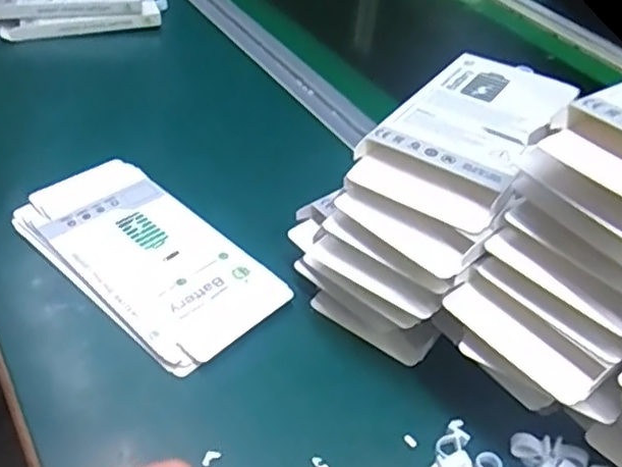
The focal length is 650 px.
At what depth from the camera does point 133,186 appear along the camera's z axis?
460mm

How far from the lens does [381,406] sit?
1.184ft

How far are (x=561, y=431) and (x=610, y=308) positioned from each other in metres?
0.089

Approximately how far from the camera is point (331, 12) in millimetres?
1064

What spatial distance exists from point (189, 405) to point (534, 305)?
7.33 inches

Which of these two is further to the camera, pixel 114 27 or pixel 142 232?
pixel 114 27

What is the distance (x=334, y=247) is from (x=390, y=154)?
0.060m

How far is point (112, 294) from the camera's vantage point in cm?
38.6

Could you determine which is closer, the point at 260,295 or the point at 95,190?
the point at 260,295

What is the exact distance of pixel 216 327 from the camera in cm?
37.8

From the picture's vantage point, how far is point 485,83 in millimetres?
403

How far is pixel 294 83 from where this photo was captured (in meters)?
0.622

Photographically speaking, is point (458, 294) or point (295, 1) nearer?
point (458, 294)

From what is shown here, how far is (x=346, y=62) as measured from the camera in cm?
111.0

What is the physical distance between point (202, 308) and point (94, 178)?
0.143 meters

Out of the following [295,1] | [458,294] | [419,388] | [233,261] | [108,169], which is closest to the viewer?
[458,294]

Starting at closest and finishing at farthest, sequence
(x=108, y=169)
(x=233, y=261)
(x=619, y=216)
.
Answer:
(x=619, y=216) < (x=233, y=261) < (x=108, y=169)

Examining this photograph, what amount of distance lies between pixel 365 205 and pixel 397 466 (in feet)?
0.445

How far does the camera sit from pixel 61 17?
0.629m

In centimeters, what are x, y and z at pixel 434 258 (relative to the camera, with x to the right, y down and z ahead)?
(6.1, 1.2, 32.3)

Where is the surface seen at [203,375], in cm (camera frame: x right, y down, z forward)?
(-6.1, 8.0, 36.4)

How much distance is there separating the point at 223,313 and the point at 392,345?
102 millimetres

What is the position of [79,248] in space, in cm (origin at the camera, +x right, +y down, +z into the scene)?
(-14.9, 1.0, 41.4)
